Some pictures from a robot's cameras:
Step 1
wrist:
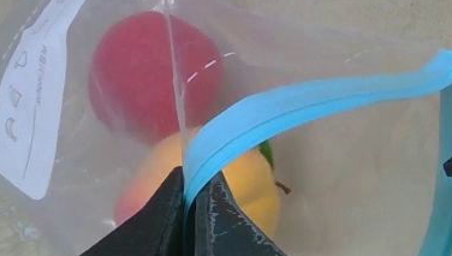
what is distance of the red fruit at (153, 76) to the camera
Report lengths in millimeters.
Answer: 278
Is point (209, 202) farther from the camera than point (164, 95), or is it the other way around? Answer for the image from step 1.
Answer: point (164, 95)
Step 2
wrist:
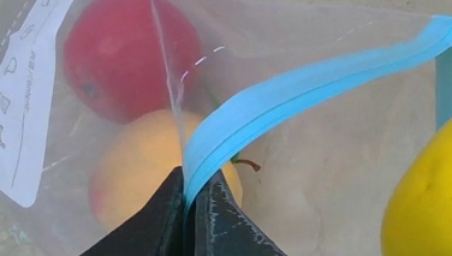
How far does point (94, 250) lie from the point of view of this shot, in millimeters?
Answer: 86
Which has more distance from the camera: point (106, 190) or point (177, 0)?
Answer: point (177, 0)
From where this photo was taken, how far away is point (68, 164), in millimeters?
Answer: 344
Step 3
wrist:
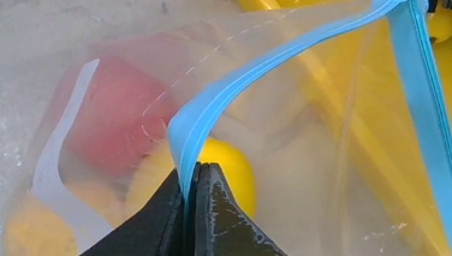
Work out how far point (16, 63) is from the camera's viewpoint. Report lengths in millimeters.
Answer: 375
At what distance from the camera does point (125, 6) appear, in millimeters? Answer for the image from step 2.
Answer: 282
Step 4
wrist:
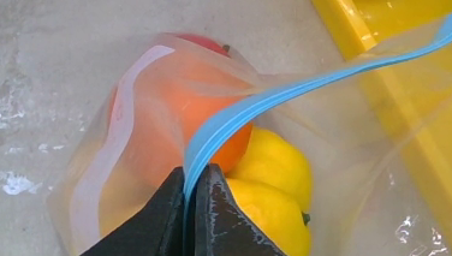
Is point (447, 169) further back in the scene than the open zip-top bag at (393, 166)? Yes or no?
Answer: No
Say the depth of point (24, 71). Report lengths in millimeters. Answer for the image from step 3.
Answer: 374
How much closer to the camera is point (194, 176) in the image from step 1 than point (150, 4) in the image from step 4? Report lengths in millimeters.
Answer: 271
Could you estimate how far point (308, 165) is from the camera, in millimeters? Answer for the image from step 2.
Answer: 319
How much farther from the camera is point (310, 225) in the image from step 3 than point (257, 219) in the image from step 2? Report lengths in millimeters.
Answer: 59
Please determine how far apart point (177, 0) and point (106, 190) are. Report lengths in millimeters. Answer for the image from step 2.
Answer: 142
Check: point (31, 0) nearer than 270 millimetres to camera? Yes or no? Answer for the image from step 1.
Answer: No
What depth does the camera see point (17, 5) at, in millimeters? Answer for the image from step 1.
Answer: 372
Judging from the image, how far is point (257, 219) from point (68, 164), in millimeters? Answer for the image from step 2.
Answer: 129
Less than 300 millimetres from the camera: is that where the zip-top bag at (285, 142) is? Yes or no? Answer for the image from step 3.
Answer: No
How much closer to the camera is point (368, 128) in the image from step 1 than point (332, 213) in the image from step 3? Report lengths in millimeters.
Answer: 70
